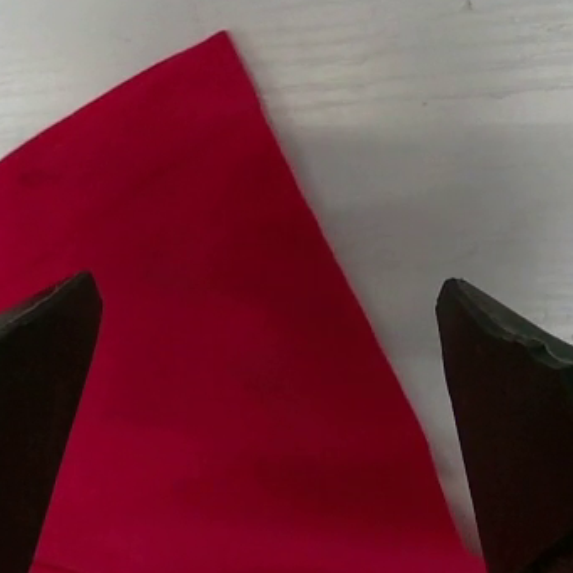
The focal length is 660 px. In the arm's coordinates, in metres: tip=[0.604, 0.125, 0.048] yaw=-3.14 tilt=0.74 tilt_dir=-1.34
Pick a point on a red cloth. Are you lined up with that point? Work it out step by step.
Red cloth: at (247, 469)
Going straight down, the gripper lands at: (289, 268)
Gap right in the image ~ -0.012 m
Gap up in the image ~ -0.060 m
Image right, in the arm's axes = (cos(yaw), sin(yaw)) = (cos(-3.14), sin(-3.14)) = (-1.000, -0.002)
Image up, in the arm's axes = (-sin(yaw), cos(yaw)) = (0.002, -1.000)
Move = gap right * image right + gap up * image up = -0.012 * (-1.000, -0.002) + (-0.060) * (0.002, -1.000) = (0.012, 0.060) m
Target = tip + move = (0.604, 0.125) + (0.012, 0.060) = (0.616, 0.185) m
Length of the move = sqrt(0.012**2 + 0.060**2) = 0.061 m
Lined up (within 0.02 m)? 0.061 >= 0.02, so no
